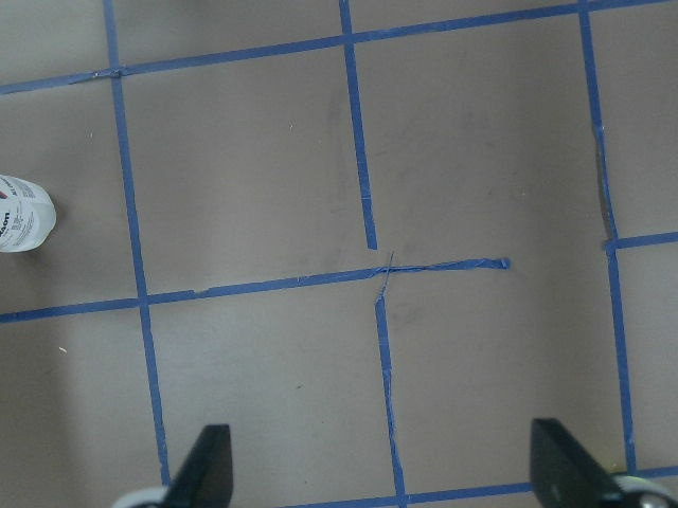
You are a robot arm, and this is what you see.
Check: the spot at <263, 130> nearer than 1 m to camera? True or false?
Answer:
true
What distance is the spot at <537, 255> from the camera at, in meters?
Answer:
Around 0.499 m.
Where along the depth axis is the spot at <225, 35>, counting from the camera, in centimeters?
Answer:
About 50.2 cm.
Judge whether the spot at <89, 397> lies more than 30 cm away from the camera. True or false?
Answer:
true
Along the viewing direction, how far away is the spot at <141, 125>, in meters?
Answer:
Roughly 0.509 m from the viewpoint.
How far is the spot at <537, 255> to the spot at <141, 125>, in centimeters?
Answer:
About 42.8 cm apart.
